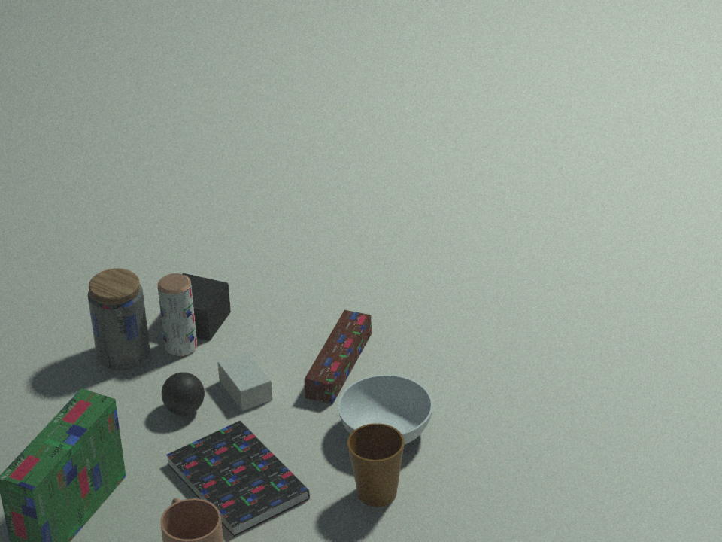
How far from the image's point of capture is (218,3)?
12.790 feet

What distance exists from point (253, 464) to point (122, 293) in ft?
1.17

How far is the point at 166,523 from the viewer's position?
2.52 meters

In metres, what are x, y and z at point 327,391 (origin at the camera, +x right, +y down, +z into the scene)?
(-0.052, 0.186, 2.819)

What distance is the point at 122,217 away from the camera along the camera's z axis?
325.8cm

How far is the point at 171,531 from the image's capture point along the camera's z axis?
100.00 inches

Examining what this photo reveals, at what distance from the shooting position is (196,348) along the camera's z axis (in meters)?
2.95

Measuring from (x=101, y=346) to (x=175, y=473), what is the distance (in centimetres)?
28.5

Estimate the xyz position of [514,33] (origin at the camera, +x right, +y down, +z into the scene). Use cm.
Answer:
(31.7, -49.1, 376.0)

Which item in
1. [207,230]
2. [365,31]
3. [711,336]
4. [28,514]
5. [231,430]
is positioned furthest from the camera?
[365,31]

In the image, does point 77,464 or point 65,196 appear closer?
point 77,464

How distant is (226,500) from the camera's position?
2639mm

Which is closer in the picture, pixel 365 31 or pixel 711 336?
pixel 711 336

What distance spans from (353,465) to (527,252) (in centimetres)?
68.1

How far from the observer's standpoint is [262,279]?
3099 millimetres

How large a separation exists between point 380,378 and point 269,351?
228 millimetres

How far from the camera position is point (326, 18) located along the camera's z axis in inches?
150.88
